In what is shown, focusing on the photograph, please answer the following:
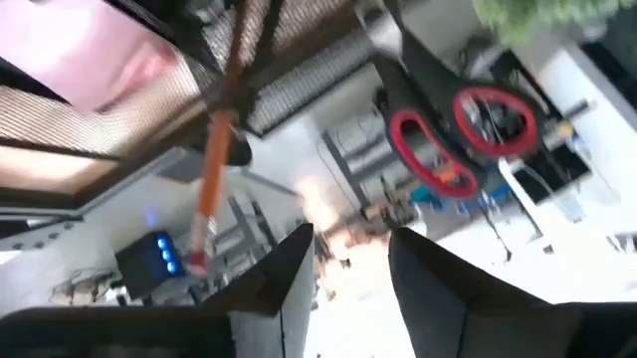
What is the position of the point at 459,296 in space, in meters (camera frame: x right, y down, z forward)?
(0.026, 0.022, 0.061)

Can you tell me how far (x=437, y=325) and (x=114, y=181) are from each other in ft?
1.156

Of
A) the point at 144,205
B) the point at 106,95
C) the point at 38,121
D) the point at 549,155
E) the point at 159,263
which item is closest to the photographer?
the point at 106,95

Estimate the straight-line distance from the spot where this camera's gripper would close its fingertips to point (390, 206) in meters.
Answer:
3.088

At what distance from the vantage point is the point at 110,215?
251.0 cm

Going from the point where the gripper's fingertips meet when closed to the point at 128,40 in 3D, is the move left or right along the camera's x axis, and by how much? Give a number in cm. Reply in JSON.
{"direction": "left", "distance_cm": 12.5}

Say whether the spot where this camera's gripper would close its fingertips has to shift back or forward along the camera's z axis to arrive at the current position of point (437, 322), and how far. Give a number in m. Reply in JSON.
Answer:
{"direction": "back", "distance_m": 0.039}

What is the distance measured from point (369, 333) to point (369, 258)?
91.0 centimetres

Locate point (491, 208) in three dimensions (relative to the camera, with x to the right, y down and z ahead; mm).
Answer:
(1814, 286, 3515)

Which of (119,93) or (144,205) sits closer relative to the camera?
(119,93)

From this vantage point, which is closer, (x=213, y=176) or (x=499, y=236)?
(x=213, y=176)

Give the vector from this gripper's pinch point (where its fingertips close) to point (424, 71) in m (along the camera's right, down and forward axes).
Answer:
(0.042, -0.076, 0.060)

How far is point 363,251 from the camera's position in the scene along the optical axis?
12.824 ft

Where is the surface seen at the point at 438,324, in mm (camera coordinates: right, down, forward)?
(25, 31, 70)

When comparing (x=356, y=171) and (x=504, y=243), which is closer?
(x=356, y=171)

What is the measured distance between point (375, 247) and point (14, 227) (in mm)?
3731

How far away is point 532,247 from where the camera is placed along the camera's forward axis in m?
3.325

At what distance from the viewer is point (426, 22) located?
210.3cm

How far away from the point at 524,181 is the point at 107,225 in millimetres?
3284

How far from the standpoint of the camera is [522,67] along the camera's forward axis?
3005 millimetres

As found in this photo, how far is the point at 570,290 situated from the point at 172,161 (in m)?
4.002

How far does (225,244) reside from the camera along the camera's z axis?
362.4 centimetres

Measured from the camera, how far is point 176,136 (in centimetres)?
31.3

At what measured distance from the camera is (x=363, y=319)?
12.819 feet

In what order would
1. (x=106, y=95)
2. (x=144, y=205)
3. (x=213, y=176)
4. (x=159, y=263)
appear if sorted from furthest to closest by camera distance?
(x=159, y=263) > (x=144, y=205) > (x=106, y=95) > (x=213, y=176)

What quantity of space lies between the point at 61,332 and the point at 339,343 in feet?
14.366

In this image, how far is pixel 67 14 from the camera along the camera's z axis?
0.564 ft
